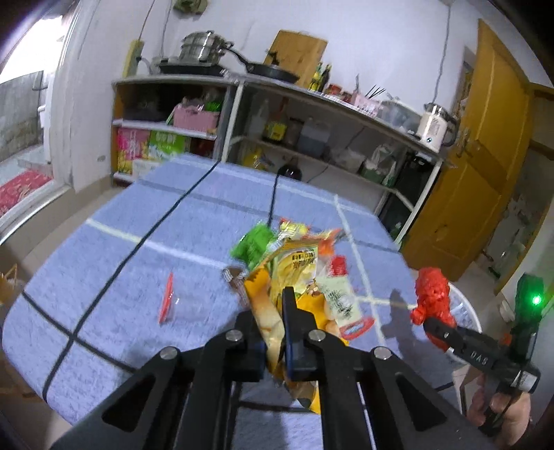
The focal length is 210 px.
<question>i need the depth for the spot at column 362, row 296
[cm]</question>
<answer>28 centimeters</answer>
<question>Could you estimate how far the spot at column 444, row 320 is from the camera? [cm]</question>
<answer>17 centimeters</answer>
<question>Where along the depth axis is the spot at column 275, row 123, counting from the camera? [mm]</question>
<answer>1050 millimeters</answer>
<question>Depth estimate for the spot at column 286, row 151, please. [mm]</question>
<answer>1122 millimeters</answer>
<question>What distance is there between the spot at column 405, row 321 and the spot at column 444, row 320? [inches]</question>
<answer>4 inches</answer>
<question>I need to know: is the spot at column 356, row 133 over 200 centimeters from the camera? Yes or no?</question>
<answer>no</answer>
